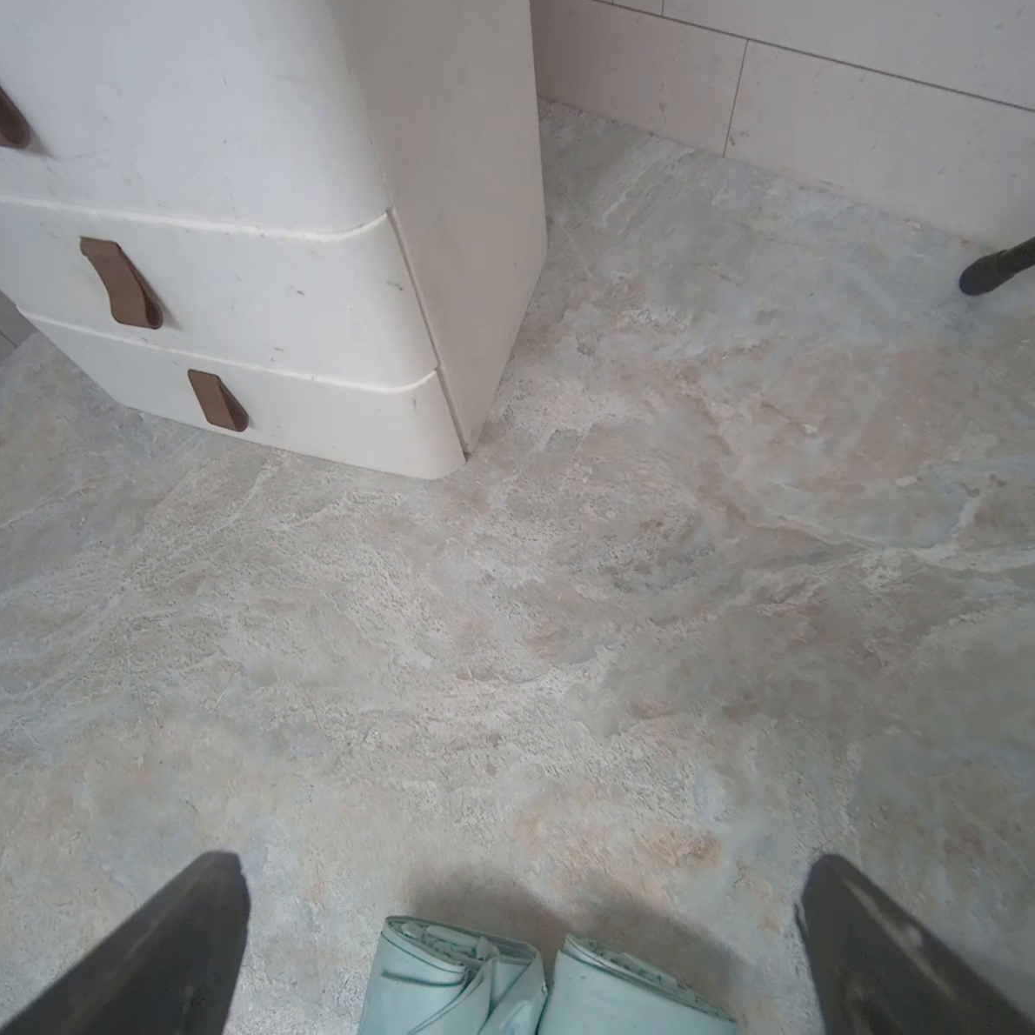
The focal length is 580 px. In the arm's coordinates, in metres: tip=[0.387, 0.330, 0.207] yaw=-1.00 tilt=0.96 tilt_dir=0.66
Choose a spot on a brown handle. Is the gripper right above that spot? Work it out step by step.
Brown handle: at (137, 311)
Spot straight below the gripper: (571, 876)
Gap right in the image ≈ -0.186 m
Gap up in the image ≈ 0.213 m
Image right, in the arm's axes = (cos(yaw), sin(yaw)) = (cos(-1.00), sin(-1.00)) = (0.540, -0.841)
Image up, in the arm's axes = (-sin(yaw), cos(yaw)) = (0.841, 0.540)
Move = gap right * image right + gap up * image up = -0.186 * (0.540, -0.841) + 0.213 * (0.841, 0.540) = (0.079, 0.271) m
New position = tip + move = (0.387, 0.330) + (0.079, 0.271) = (0.466, 0.601) m
Length of the move = sqrt(0.079^2 + 0.271^2) = 0.282 m
Lined up (within 0.02 m)? 0.282 >= 0.02, so no
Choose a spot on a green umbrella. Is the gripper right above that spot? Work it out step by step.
Green umbrella: at (450, 982)
Spot straight below the gripper: (571, 876)
Gap right in the image ≈ -0.044 m
Gap up in the image ≈ -0.032 m
Image right, in the arm's axes = (cos(yaw), sin(yaw)) = (cos(-1.00), sin(-1.00)) = (0.540, -0.841)
Image up, in the arm's axes = (-sin(yaw), cos(yaw)) = (0.841, 0.540)
Move = gap right * image right + gap up * image up = -0.044 * (0.540, -0.841) + (-0.032) * (0.841, 0.540) = (-0.051, 0.020) m
New position = tip + move = (0.387, 0.330) + (-0.051, 0.020) = (0.336, 0.350) m
Length of the move = sqrt((-0.051)^2 + 0.020^2) = 0.055 m
Lined up (within 0.02 m)? 0.055 >= 0.02, so no
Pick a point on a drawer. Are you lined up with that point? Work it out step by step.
Drawer: at (370, 428)
Spot straight below the gripper: (571, 876)
Gap right in the image ≈ -0.100 m
Gap up in the image ≈ 0.201 m
Image right, in the arm's axes = (cos(yaw), sin(yaw)) = (cos(-1.00), sin(-1.00)) = (0.540, -0.841)
Image up, in the arm's axes = (-sin(yaw), cos(yaw)) = (0.841, 0.540)
Move = gap right * image right + gap up * image up = -0.100 * (0.540, -0.841) + 0.201 * (0.841, 0.540) = (0.115, 0.193) m
New position = tip + move = (0.387, 0.330) + (0.115, 0.193) = (0.502, 0.523) m
Length of the move = sqrt(0.115^2 + 0.193^2) = 0.225 m
Lined up (within 0.02 m)? 0.225 >= 0.02, so no
